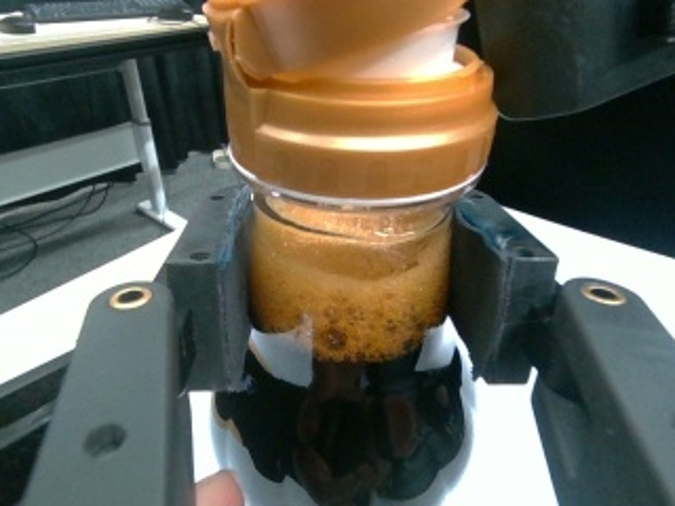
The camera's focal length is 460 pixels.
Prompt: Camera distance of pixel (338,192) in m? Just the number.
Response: 0.075

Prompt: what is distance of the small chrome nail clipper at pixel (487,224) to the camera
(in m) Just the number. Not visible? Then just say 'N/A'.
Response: N/A

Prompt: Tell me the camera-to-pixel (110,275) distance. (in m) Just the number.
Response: 0.458

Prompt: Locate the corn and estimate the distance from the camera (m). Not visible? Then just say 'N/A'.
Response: N/A

